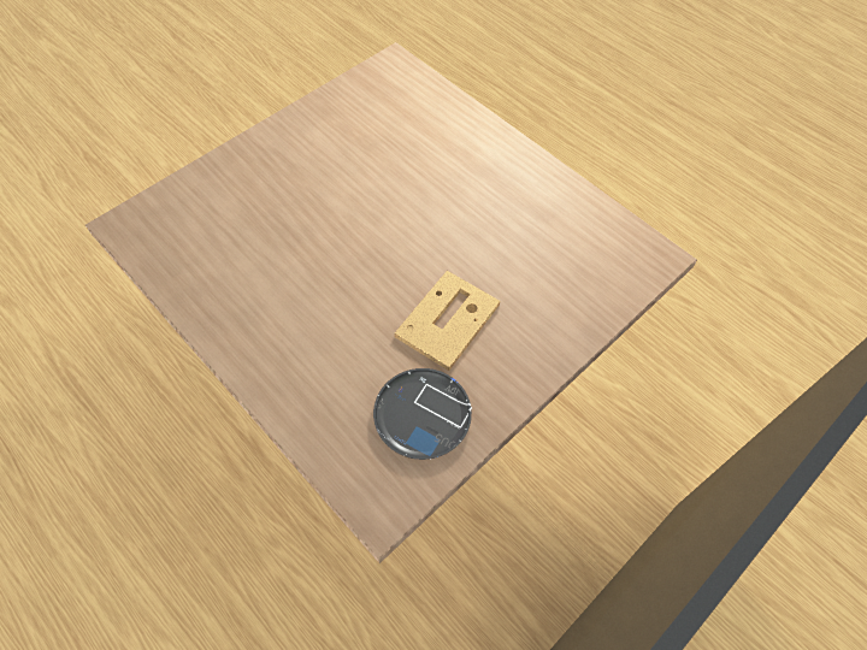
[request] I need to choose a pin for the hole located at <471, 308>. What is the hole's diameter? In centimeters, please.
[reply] 2.0 cm
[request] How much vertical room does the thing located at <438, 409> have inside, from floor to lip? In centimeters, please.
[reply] 1.1 cm
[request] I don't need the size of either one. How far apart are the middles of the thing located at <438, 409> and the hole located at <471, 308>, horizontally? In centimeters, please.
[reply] 21.2 cm
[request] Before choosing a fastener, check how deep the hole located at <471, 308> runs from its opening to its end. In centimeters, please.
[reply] 1.3 cm
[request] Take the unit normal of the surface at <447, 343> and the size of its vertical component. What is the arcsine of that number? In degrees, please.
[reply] 90 degrees
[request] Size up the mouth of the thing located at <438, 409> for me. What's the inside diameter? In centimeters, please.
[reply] 14.9 cm
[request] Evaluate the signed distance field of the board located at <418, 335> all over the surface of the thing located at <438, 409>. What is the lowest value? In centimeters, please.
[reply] 1.3 cm
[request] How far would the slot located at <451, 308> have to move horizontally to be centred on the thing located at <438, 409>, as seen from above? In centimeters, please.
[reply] 20.0 cm
